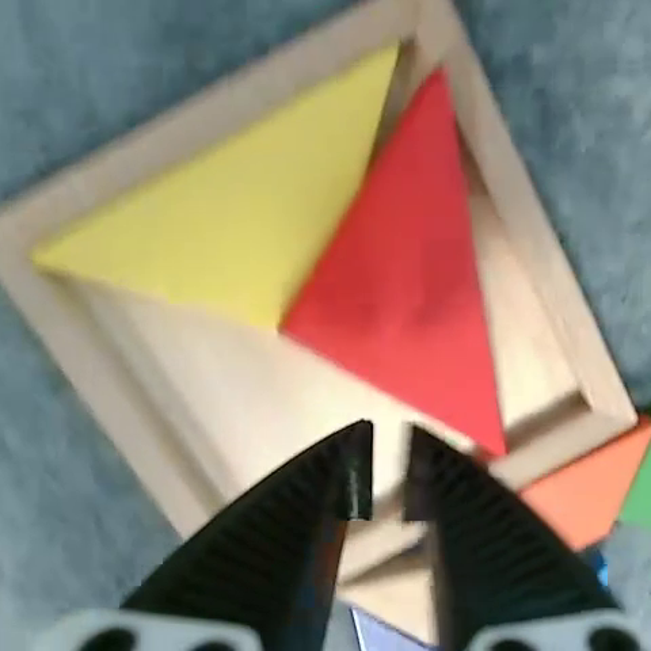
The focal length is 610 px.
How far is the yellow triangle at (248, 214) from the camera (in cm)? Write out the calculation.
Real size ≈ 3.7 cm
Opposite edges: (211, 148), (294, 294)
Apparent size = √((294 - 211)² + (294 - 148)²) = 168 px
Distance from the camera = focal length · real size / apparent size = 610 · 3.7 / 168 = 13.4 cm
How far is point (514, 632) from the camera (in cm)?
7.5
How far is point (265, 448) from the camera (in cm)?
16.3
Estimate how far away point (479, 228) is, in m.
0.15
